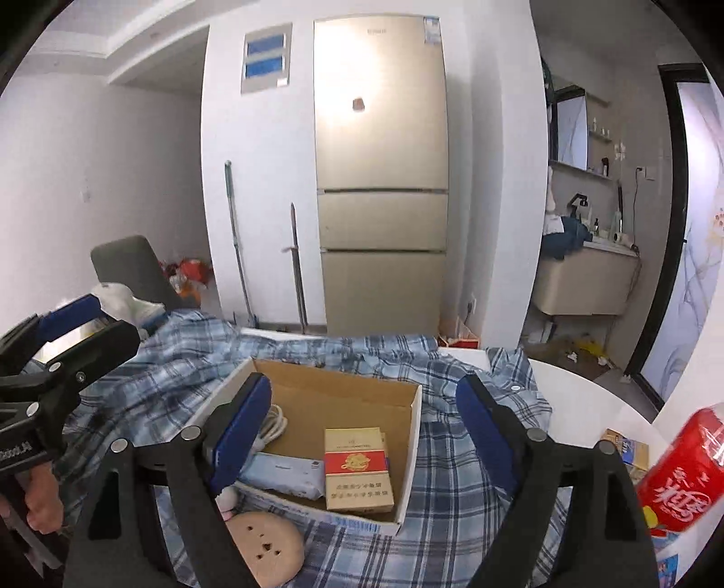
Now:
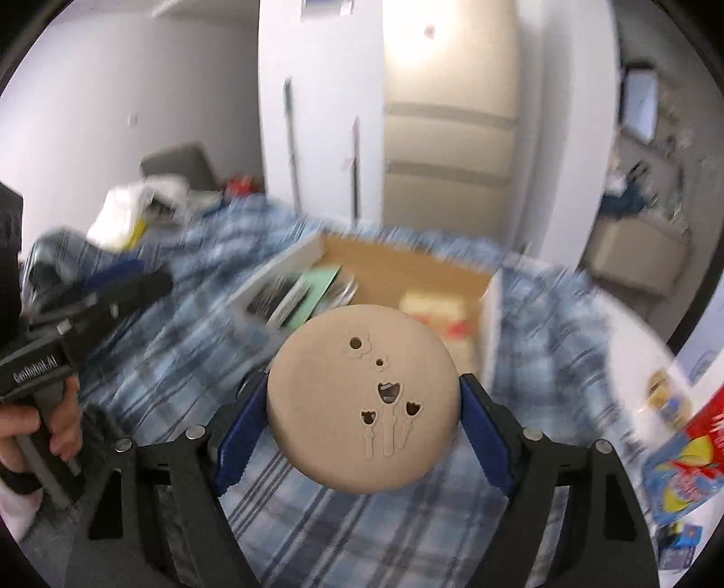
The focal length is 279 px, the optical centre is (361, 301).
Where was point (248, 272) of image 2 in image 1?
[192, 399]
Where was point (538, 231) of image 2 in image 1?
[483, 286]
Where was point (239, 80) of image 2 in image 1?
[184, 157]
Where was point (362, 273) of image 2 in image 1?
[295, 395]
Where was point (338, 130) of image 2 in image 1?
[278, 212]
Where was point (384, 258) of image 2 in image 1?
[313, 379]
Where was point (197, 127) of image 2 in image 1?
[146, 207]
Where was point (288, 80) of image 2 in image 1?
[229, 161]
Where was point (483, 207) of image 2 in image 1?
[424, 276]
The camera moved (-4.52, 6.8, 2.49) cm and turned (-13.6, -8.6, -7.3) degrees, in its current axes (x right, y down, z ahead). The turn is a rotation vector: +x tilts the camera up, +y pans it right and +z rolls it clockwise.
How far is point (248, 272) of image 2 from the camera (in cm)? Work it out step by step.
Match in image 1: (192, 399)
Lens distortion: too large to triangulate
Depth ≈ 37.0 cm
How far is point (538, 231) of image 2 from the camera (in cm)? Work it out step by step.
Match in image 1: (483, 286)
Lens distortion: too large to triangulate
Depth ≈ 116.6 cm
